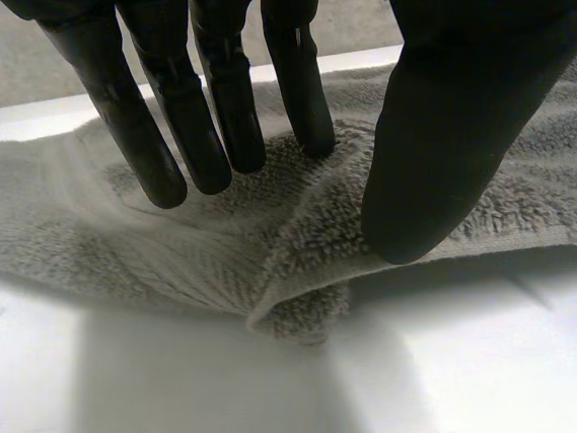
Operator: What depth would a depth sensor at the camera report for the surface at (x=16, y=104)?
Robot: Its depth is about 61.9 centimeters.
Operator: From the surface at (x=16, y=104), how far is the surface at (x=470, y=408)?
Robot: Somewhere around 72.7 centimeters.
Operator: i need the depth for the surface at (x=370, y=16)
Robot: Estimated at 70.1 centimeters.
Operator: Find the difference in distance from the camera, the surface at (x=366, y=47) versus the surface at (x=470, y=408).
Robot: 56.9 centimeters more distance.
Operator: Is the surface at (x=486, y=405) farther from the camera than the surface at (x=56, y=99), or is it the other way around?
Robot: That would be the surface at (x=56, y=99).
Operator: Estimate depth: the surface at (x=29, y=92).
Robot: The camera is 61.7 centimeters from the surface at (x=29, y=92).
